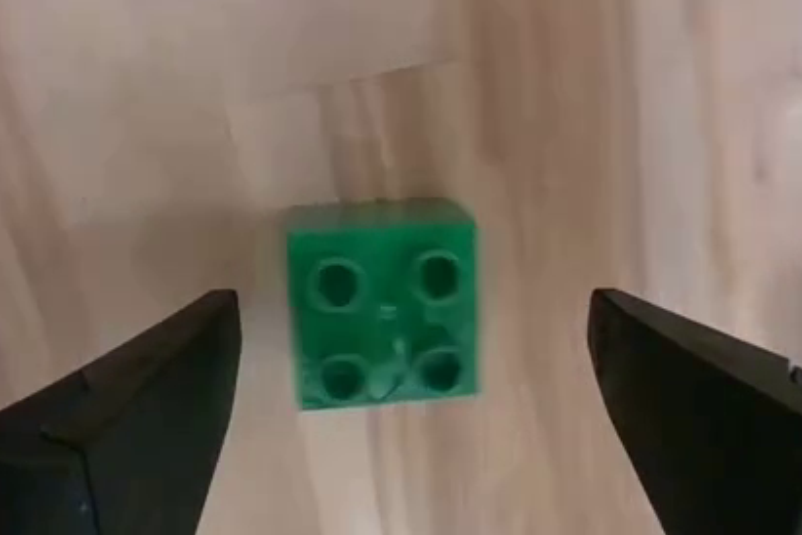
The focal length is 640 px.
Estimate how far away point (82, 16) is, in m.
0.114
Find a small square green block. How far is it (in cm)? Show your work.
Location: (381, 254)
Edge pixels: (292, 308), (475, 297)
Apparent size = √((475 − 292)² + (308 − 297)²) = 183 px
Physical size ≈ 3.2 cm
Depth = focal length × physical size ÷ apparent size = 640 × 3.2 ÷ 183 = 11.2 cm
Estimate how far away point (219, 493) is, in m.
0.134
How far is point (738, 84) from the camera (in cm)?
12.7
